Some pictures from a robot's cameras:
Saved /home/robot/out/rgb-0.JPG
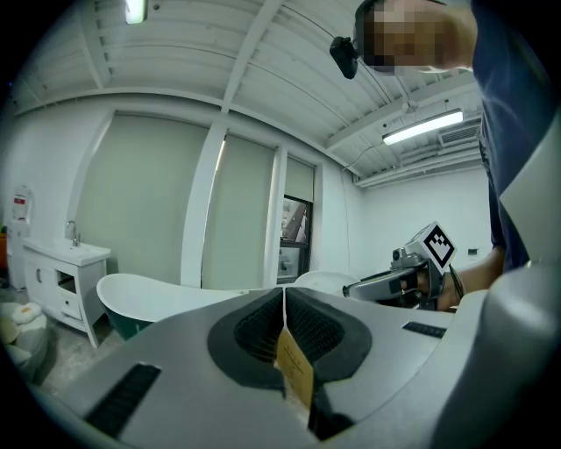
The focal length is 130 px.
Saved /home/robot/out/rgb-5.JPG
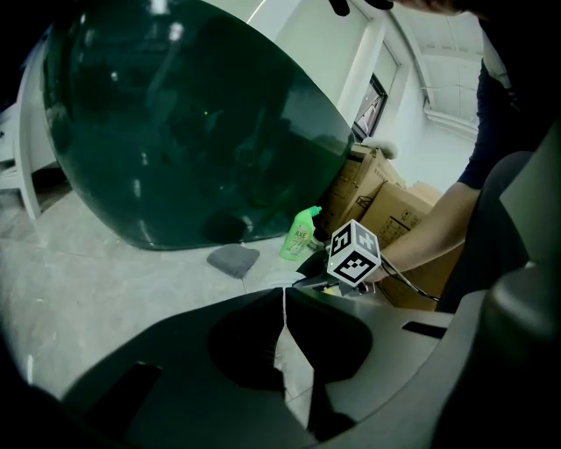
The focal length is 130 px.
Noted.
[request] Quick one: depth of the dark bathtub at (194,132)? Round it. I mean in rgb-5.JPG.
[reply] Approx. 0.2 m.
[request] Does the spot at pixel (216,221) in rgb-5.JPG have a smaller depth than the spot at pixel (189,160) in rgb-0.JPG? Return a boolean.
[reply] True
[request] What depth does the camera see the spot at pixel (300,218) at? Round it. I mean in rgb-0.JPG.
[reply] Approx. 2.3 m.
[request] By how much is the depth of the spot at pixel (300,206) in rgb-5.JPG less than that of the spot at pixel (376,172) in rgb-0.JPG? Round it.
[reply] 2.1 m.
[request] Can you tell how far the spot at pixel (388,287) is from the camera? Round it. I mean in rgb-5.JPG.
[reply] Approx. 0.5 m.
